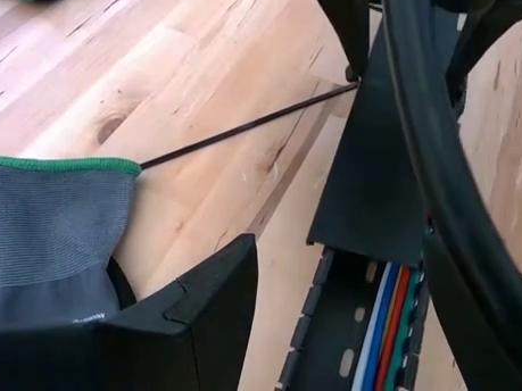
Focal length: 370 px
Question: How far must the end effector move forward until its tips are level with the grey green-cuffed glove near (49, 225)?
Answer: 3.3 inches.

Question: does the gripper need to shift right to line up with the grey green-cuffed glove near (49, 225)
Answer: No.

